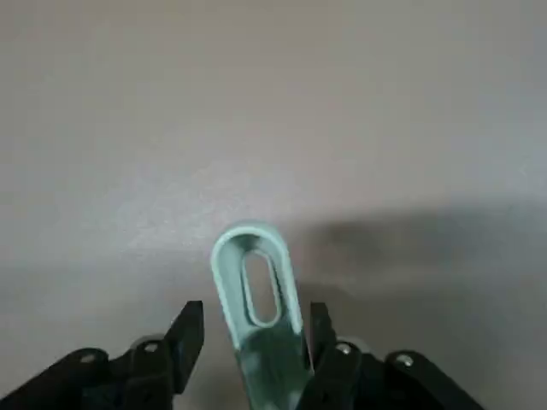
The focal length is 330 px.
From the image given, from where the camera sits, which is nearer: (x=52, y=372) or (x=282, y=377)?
(x=52, y=372)

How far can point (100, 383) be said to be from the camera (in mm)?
97

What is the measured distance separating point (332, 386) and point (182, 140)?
19.7 centimetres

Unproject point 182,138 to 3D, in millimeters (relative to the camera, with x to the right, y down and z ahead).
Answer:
(-66, -50, 235)

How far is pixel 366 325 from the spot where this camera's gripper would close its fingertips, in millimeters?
94

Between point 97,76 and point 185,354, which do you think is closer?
point 185,354

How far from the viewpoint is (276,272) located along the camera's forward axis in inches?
5.20

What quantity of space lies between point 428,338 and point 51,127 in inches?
11.94

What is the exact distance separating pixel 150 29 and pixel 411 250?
0.243 meters

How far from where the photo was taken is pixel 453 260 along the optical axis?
0.699ft

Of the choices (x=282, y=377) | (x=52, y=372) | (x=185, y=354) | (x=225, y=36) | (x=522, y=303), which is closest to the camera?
(x=52, y=372)

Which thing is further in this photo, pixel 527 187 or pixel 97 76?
pixel 97 76

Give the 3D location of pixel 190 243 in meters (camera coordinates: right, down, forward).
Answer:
(-0.059, 0.024, 0.230)

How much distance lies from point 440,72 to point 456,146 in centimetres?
5.2

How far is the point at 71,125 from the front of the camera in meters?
0.243

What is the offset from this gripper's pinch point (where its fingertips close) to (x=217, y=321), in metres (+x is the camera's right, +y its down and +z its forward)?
(-0.031, 0.026, 0.069)

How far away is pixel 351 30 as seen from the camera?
22.9cm

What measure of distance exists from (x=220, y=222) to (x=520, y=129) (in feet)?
0.680

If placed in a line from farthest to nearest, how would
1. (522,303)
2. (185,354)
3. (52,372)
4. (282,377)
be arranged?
1. (522,303)
2. (282,377)
3. (185,354)
4. (52,372)

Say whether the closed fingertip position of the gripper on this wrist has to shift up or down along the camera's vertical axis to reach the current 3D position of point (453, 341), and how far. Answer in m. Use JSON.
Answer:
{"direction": "down", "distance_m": 0.034}

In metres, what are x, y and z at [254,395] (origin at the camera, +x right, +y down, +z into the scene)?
(-0.009, 0.078, 0.139)

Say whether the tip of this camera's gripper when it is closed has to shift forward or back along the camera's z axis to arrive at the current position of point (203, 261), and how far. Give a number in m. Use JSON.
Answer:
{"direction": "forward", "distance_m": 0.072}

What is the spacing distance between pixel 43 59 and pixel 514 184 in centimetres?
34.6

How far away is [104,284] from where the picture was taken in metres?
0.233

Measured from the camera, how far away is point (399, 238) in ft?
0.712

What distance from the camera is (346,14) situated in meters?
0.230

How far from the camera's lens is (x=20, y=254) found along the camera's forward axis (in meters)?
0.240
